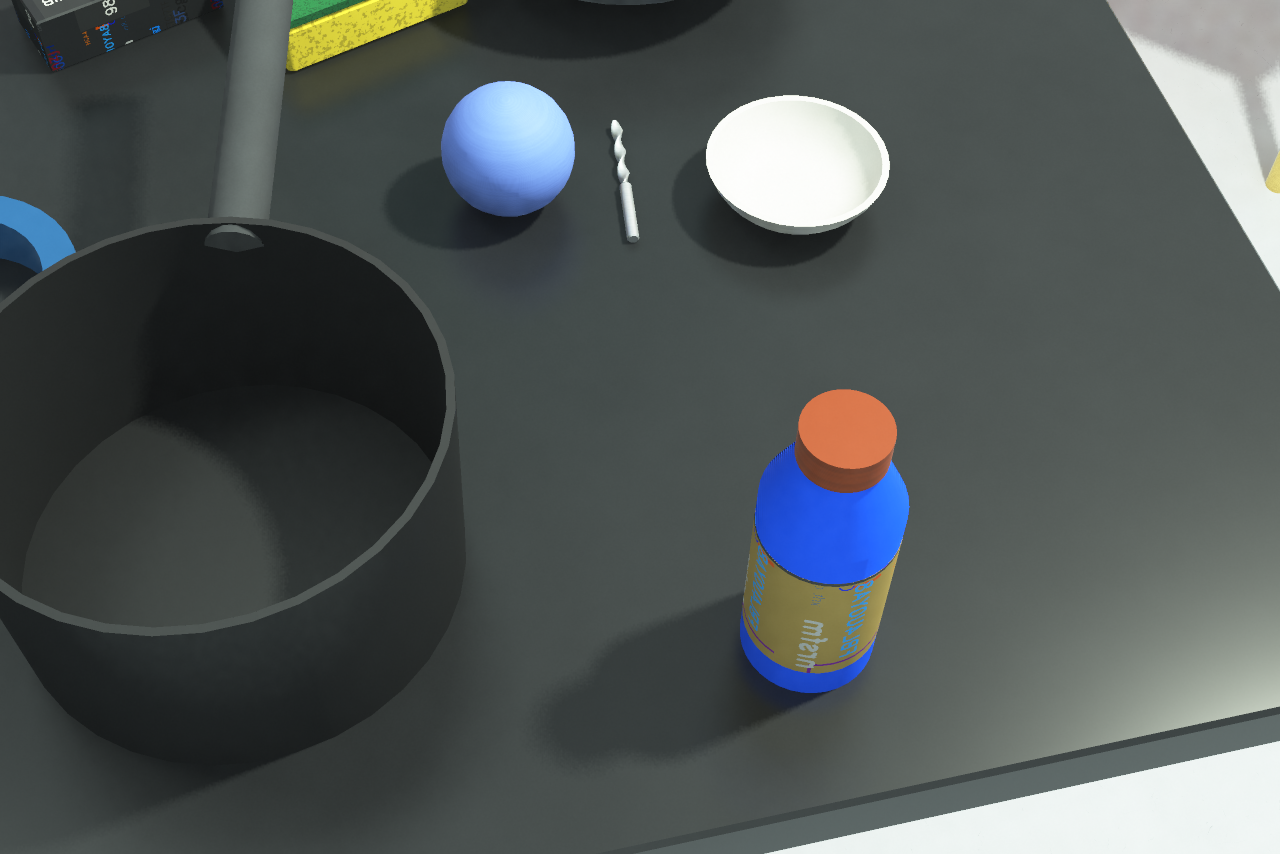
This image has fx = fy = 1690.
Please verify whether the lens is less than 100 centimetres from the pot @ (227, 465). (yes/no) yes
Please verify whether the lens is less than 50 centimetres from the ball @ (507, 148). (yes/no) no
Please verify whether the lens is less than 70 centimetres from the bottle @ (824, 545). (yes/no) yes
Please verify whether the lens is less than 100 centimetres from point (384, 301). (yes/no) yes
